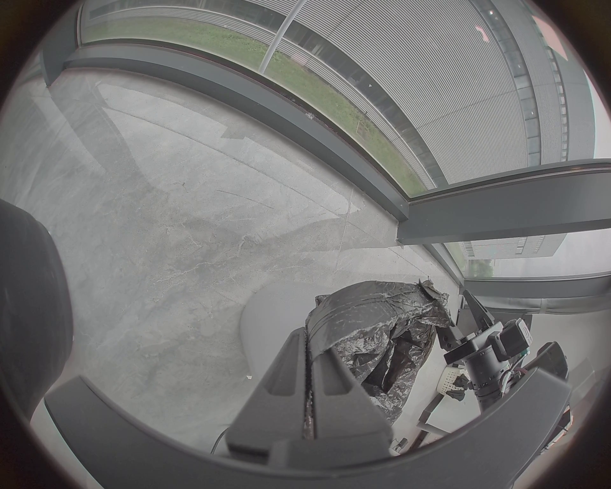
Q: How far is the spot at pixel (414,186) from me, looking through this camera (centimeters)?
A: approximately 48.7 cm
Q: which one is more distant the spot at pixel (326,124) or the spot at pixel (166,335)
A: the spot at pixel (326,124)
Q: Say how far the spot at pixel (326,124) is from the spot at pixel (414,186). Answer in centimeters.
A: approximately 36.6 cm
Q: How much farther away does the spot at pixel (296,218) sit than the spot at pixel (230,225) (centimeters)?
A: approximately 7.0 cm
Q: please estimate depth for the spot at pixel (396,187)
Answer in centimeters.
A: approximately 49.7 cm
